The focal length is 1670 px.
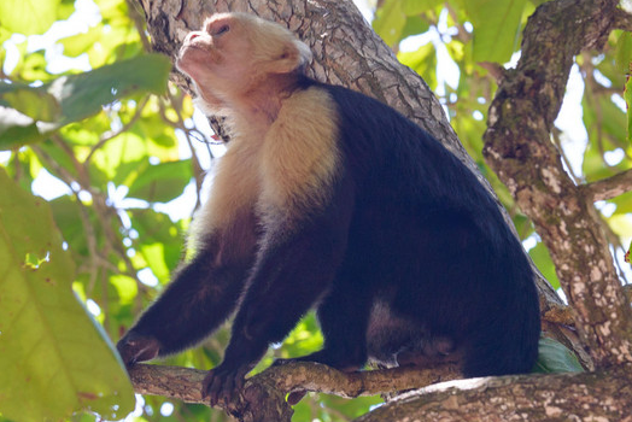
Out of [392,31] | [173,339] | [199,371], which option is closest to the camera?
[199,371]

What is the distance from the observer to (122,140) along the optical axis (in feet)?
30.7

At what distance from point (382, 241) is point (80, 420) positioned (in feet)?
13.0

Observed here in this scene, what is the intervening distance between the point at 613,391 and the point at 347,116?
2196 mm

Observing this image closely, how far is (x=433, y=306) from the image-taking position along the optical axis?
5.18 m

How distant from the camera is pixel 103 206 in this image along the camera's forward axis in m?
8.46

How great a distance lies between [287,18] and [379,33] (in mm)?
2168

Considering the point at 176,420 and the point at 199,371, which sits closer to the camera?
the point at 199,371

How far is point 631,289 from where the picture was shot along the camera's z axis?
14.5 ft

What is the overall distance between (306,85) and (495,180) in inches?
109

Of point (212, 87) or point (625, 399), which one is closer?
point (625, 399)

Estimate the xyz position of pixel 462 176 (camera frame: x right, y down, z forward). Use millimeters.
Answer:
(466, -109, 5304)

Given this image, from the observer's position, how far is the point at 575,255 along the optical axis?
3.21 meters

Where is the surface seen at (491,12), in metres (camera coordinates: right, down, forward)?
(0.65, -0.74, 6.19)

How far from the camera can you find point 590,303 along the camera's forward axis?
10.7ft

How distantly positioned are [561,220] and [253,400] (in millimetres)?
1581

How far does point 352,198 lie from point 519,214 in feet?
7.03

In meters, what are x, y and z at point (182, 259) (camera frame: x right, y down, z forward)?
(-0.56, 0.20, 6.99)

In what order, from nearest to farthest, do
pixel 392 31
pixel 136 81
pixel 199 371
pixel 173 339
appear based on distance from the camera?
pixel 136 81, pixel 199 371, pixel 173 339, pixel 392 31

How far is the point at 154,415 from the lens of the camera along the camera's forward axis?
8662mm

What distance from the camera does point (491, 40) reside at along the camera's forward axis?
245 inches

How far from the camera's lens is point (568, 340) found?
5.06 m

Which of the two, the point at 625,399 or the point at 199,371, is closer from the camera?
the point at 625,399
